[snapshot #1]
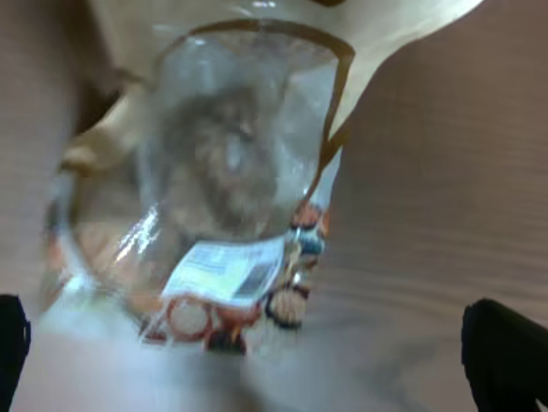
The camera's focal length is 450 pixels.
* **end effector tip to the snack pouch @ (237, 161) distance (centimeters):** 8.4
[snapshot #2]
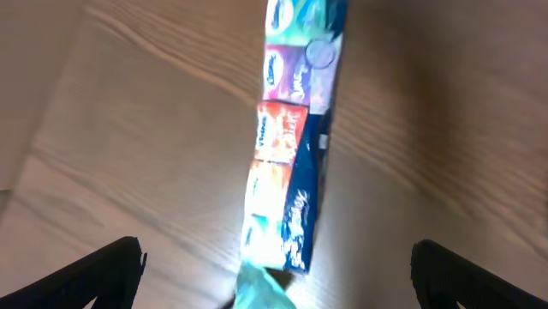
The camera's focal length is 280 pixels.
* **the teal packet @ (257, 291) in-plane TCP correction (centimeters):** 2.0 left, 19.6 down
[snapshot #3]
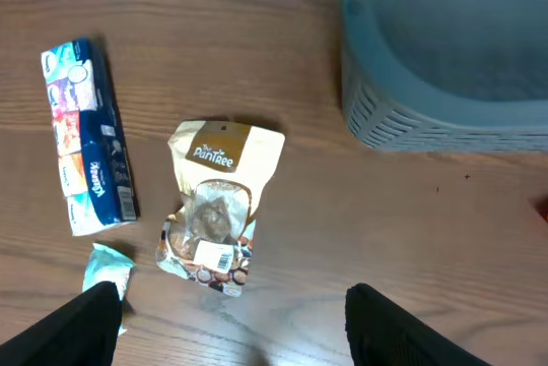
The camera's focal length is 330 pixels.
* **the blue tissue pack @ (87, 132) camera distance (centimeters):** 42.9
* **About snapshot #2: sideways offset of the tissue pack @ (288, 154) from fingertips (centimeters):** 1.1 right
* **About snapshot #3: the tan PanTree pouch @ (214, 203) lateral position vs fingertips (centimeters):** 2.3 left
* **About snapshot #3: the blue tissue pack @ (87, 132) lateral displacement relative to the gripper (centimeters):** 18.9 left
